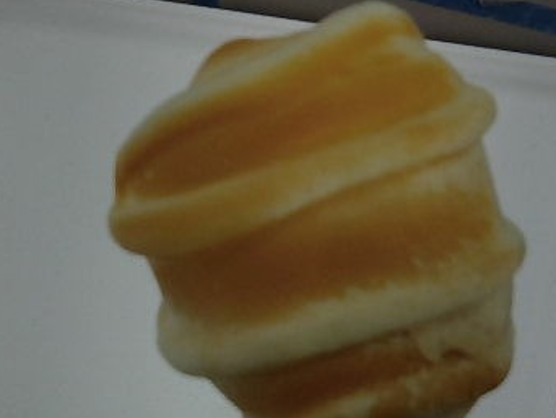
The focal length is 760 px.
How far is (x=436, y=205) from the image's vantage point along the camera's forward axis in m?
0.111

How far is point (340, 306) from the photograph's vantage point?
0.111 meters

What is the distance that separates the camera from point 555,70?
1.009 ft

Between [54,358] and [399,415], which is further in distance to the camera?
[54,358]

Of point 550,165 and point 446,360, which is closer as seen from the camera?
point 446,360

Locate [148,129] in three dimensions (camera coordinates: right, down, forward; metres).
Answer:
(-0.020, -0.013, 0.120)

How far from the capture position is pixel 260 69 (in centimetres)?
11.3

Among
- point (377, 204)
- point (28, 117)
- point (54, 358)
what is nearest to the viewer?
point (377, 204)

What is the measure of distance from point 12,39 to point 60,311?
113mm

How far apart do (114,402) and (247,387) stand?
22.7cm

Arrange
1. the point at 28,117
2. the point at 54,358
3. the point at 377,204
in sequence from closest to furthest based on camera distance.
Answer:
the point at 377,204 < the point at 28,117 < the point at 54,358

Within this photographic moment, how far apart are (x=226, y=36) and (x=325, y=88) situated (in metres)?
0.196

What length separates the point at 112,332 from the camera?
12.79 inches

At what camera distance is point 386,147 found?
4.33 inches

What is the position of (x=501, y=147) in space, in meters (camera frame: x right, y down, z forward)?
(0.094, -0.026, 0.314)

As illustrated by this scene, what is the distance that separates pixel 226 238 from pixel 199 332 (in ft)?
0.053

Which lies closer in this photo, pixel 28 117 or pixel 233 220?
pixel 233 220

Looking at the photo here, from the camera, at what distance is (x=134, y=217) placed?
0.387 ft

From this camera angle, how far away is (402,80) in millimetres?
113

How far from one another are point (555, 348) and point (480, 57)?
133 mm

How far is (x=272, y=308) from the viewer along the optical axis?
0.113m

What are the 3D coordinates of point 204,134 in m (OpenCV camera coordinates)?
(-0.011, -0.011, 0.114)

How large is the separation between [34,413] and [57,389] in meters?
0.015
